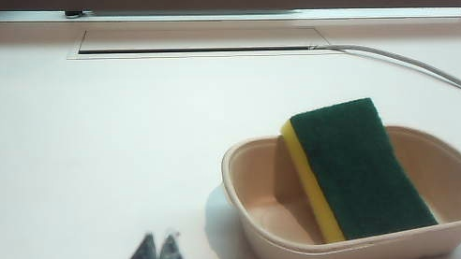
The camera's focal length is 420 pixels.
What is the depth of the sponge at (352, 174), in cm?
29.4
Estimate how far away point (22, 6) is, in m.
0.657
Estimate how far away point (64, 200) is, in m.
0.334
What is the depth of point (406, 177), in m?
0.293
